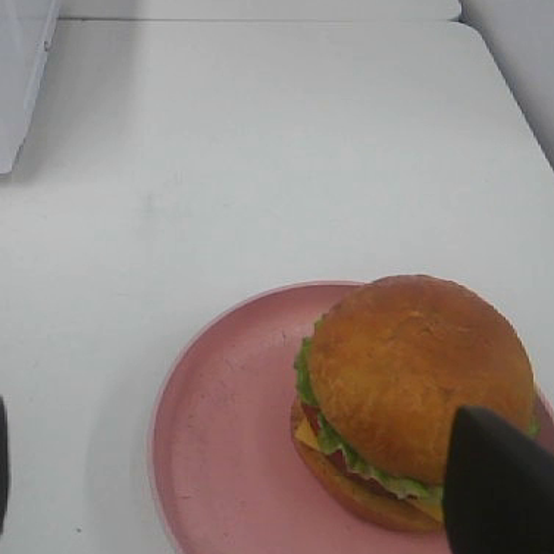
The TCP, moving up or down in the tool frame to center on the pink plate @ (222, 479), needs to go 0.164 m down.
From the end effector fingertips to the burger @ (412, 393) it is 0.203 m.
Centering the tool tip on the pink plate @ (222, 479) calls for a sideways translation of 0.002 m to the left.
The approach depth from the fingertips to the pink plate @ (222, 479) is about 0.208 m.
